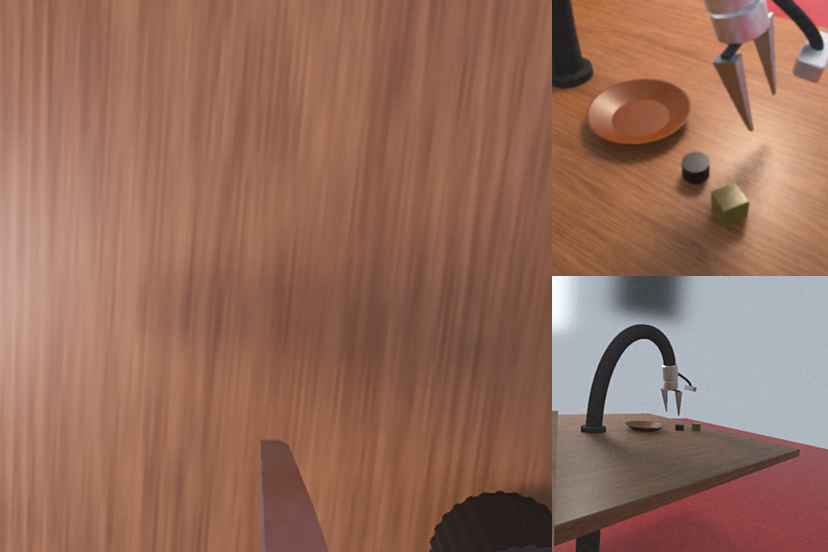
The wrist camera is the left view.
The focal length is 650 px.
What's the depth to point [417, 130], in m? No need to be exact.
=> about 0.18 m
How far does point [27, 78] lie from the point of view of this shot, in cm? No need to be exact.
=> about 18 cm
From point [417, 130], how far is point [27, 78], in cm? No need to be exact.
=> about 11 cm
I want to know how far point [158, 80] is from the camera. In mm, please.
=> about 176 mm
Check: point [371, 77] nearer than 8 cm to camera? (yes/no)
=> no
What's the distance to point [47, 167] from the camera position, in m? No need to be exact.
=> about 0.18 m
